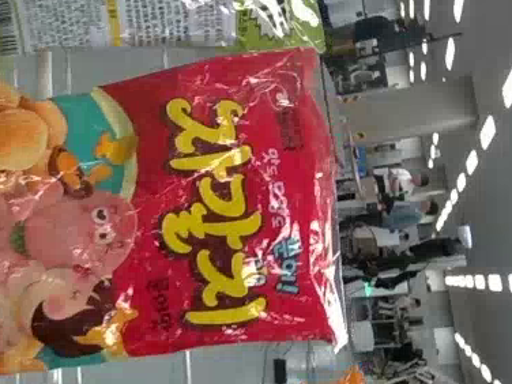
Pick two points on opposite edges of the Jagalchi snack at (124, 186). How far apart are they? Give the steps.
Real size: about 15.4 cm
Edges: (115, 83), (139, 355)
Size in pixels = sqrt((139 - 115)^2 + (355 - 83)^2) = 273 px
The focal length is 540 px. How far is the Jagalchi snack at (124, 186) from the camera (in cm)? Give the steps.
Distance from the camera = focal length * real size / size in pixels = 540 * 15.4 / 273 = 30.5 cm
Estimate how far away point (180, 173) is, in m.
0.286
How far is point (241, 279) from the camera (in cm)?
28.3
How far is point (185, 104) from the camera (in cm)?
30.0
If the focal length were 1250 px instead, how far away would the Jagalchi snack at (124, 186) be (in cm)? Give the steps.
Distance from the camera = focal length * real size / size in pixels = 1250 * 15.4 / 273 = 70.5 cm
